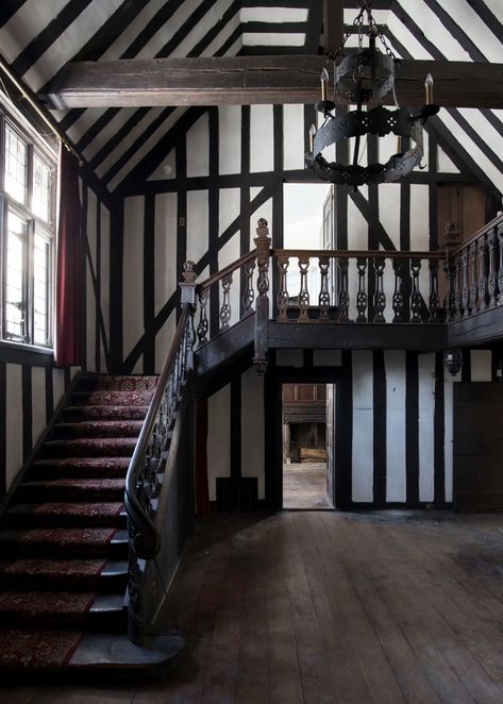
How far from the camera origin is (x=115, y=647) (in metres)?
3.06

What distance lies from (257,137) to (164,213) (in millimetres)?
1818

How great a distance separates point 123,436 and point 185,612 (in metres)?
1.84

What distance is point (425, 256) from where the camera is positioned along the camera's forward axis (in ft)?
18.6

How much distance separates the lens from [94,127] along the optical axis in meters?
5.62

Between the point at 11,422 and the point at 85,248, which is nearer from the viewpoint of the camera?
the point at 11,422

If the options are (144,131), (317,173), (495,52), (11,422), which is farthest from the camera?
(144,131)

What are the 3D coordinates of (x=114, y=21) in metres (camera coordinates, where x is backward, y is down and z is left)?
(-4.62, -3.14, 1.30)

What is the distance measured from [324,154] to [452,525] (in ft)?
18.1

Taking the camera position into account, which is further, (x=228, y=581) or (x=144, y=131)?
(x=144, y=131)

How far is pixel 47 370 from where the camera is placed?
487 centimetres

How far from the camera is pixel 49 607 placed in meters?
3.25

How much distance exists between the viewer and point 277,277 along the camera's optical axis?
728 centimetres

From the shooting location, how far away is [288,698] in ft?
8.90

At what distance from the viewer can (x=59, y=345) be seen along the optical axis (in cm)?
491

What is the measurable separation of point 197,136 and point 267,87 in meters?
3.11

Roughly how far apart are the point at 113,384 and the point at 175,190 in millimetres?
3224

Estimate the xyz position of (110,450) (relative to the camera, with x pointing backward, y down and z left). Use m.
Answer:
(-4.67, 0.95, 1.36)

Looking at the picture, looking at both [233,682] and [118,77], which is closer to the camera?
[233,682]

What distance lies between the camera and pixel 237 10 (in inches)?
240

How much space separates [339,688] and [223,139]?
272 inches

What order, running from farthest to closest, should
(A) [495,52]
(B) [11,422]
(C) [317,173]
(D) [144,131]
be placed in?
(D) [144,131], (A) [495,52], (B) [11,422], (C) [317,173]

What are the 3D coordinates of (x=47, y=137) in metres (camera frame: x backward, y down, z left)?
(-4.95, -2.19, 2.08)
